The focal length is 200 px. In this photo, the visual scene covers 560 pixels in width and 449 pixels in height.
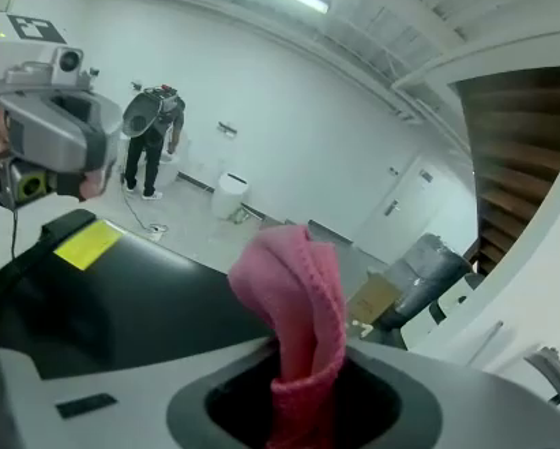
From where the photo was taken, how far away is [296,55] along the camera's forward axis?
248.0cm

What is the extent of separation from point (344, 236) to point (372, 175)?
1.173 meters

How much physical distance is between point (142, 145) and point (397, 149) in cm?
346.8

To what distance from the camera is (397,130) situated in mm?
2750

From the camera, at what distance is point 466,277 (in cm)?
119.9

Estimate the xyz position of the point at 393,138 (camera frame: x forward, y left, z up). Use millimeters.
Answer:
(2811, -1725, 1370)

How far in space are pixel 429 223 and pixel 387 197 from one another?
1073 millimetres

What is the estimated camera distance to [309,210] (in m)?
3.398

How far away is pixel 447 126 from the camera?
6.530 feet

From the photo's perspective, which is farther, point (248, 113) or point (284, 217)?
point (284, 217)

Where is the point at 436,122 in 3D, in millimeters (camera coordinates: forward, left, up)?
(2064, -1959, 1356)

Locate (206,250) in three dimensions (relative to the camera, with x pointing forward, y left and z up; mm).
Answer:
(2202, 804, -275)

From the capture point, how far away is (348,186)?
125.31 inches

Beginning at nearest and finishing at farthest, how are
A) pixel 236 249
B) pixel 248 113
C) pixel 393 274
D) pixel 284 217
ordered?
pixel 393 274, pixel 236 249, pixel 248 113, pixel 284 217

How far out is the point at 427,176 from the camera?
2.971m

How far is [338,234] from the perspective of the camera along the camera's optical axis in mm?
3530

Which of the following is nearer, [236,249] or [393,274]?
[393,274]

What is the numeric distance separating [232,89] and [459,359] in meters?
3.691

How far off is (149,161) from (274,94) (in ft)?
6.204

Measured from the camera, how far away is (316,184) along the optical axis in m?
3.219

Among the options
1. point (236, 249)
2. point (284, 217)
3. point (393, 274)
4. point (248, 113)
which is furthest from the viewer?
point (284, 217)

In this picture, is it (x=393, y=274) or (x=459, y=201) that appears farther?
(x=459, y=201)

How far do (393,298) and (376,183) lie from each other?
2064 millimetres
